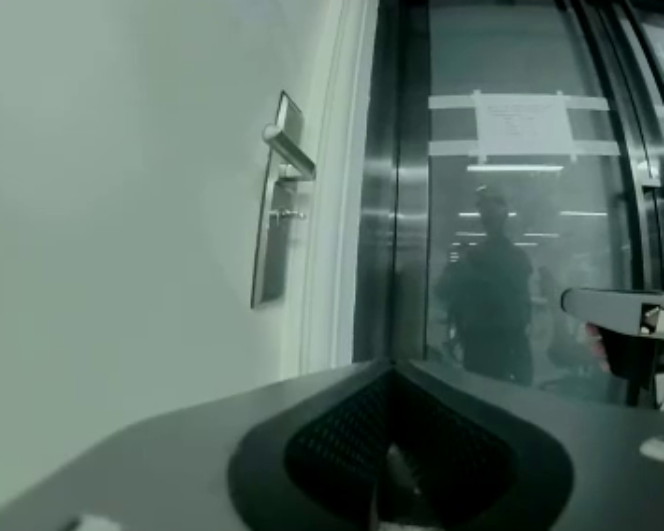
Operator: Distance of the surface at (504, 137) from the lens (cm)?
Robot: About 69.3 centimeters
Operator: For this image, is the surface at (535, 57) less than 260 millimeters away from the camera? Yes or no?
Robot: No
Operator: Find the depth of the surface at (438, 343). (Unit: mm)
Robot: About 758 millimeters
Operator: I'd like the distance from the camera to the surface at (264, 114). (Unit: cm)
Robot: About 36.5 centimeters
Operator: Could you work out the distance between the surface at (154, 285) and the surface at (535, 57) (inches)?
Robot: About 46.6 inches
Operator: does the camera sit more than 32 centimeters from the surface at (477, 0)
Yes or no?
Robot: Yes
